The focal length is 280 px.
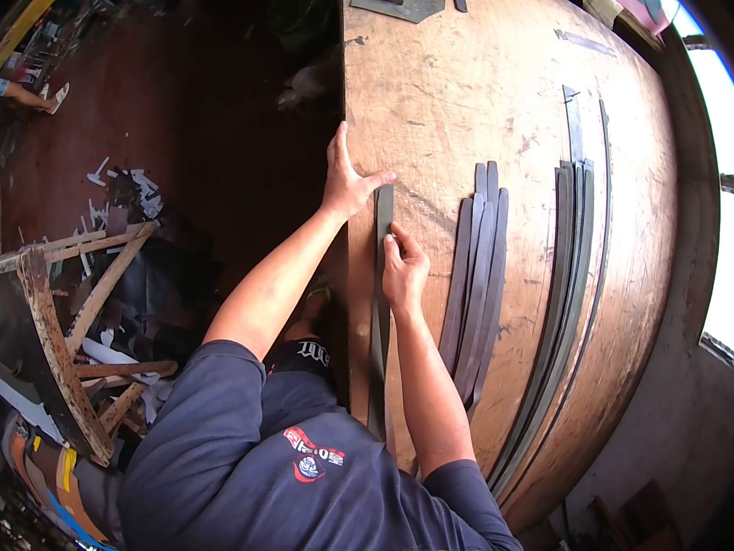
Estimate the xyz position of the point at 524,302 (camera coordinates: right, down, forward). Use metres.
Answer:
(0.342, 0.056, 0.541)

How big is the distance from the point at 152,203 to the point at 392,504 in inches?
62.19

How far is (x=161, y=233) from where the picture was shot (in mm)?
1159

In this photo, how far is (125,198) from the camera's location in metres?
1.104

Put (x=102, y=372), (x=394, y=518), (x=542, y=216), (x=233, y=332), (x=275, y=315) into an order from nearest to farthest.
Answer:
(x=394, y=518) < (x=233, y=332) < (x=275, y=315) < (x=542, y=216) < (x=102, y=372)

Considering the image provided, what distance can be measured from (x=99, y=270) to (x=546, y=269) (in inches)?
72.56

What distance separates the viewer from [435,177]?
1.470 feet

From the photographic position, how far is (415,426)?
14.70 inches

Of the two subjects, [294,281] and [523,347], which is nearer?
[294,281]

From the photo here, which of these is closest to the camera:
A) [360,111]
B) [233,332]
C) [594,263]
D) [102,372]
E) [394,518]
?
[394,518]

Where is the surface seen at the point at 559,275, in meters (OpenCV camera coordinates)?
(0.435, -0.002, 0.531)

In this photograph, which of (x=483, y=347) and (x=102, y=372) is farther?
(x=102, y=372)

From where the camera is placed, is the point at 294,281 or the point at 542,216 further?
the point at 542,216

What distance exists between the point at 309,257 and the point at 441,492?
0.369 meters

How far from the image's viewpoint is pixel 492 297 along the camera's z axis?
20.22 inches

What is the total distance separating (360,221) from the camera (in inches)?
18.01

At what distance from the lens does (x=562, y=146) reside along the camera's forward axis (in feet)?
1.516

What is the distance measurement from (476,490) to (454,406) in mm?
131

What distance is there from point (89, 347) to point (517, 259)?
6.459 ft

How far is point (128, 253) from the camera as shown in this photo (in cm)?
87.7

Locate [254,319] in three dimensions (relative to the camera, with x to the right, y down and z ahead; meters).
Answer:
(-0.131, 0.051, 0.308)

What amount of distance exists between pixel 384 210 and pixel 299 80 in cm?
77.3

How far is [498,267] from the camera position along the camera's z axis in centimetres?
49.9
